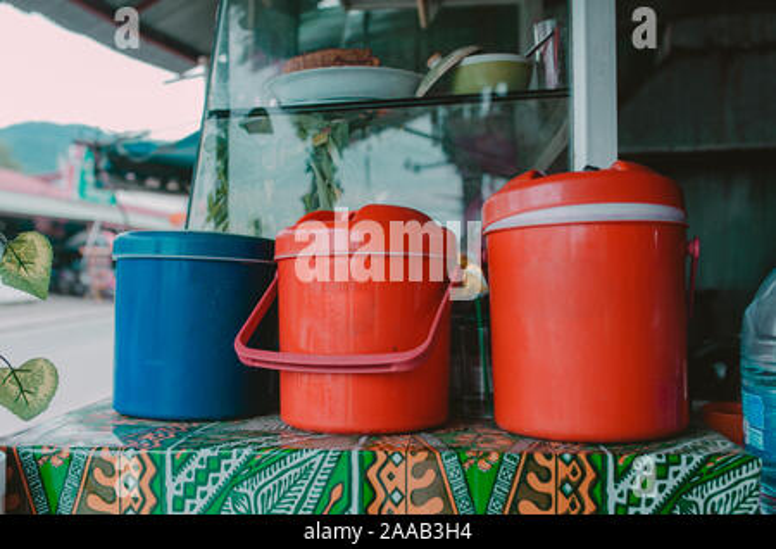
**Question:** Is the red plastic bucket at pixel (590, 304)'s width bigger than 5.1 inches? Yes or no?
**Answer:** yes

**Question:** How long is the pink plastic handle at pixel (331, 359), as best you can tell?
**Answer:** 8.6 inches

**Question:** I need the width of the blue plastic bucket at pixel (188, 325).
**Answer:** 8.0 inches

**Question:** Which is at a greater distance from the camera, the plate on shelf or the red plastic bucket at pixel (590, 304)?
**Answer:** the plate on shelf

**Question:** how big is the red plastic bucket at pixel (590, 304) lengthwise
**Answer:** 11.5 inches

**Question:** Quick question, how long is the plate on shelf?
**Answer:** 9.3 inches

